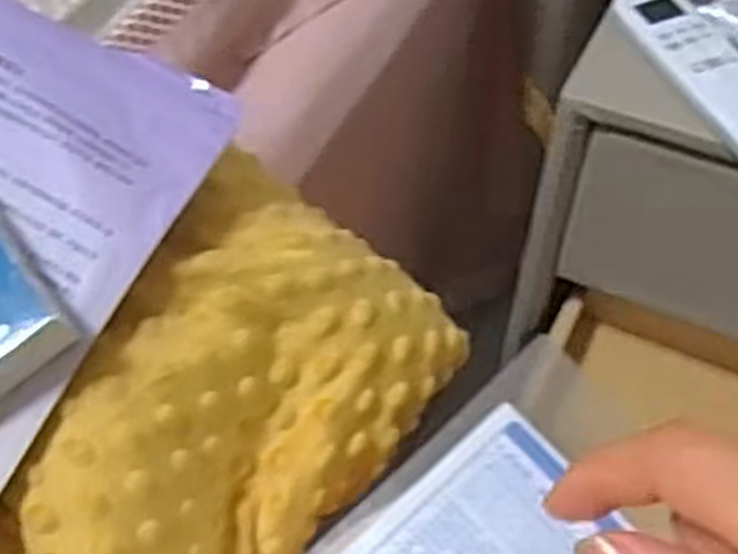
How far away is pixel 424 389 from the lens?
45.9 centimetres

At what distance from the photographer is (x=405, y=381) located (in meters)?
0.451

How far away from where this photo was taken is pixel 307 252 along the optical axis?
0.428m

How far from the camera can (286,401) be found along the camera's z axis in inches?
16.85

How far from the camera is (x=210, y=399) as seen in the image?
400mm

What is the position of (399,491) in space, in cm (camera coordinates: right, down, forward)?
(1.0, 7.8, 36.7)

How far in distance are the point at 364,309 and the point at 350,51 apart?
20.6 cm

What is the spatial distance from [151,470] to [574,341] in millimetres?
459

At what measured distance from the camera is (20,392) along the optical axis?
35.6 centimetres

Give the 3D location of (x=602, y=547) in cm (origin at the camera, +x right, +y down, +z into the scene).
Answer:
(5.2, 6.1, 23.4)

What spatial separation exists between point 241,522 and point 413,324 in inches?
4.59

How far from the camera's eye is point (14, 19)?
0.403 metres

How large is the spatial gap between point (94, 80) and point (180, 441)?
153 millimetres

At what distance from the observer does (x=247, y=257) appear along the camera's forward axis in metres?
0.413

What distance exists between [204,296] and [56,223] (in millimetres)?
67

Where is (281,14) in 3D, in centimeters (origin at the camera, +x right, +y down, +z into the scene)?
(-5.0, -14.8, 55.8)

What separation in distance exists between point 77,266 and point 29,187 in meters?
0.041

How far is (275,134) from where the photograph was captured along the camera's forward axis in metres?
0.540
